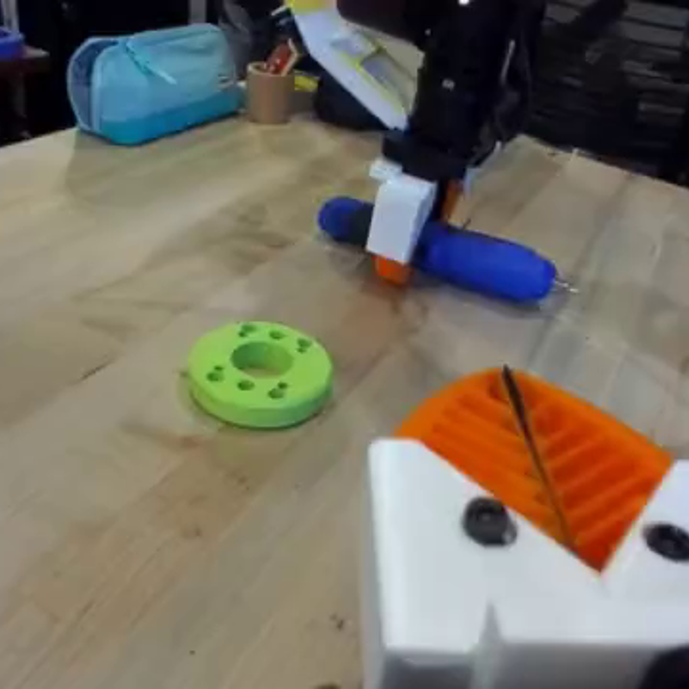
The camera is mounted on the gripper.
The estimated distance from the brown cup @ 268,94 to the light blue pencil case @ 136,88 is 17.2 centimeters.
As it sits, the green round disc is 2.1 centimeters tall.
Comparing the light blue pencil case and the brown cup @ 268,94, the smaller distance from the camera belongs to the light blue pencil case.
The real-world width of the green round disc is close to 8.8 centimeters.
